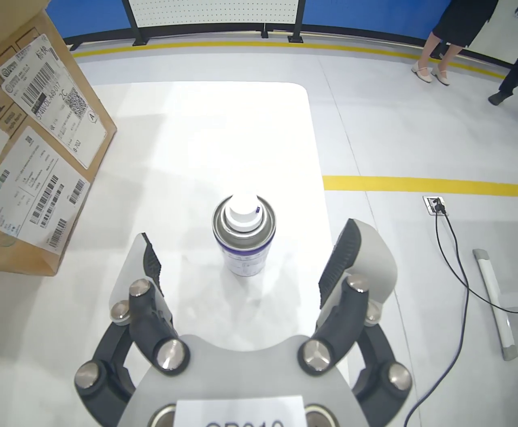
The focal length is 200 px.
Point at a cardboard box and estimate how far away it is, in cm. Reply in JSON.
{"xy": [56, 128], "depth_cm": 19.8}
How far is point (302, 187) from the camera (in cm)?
25.4
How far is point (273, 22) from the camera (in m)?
1.663
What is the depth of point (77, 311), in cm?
19.5
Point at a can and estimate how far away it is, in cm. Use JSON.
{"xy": [243, 220], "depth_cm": 11.8}
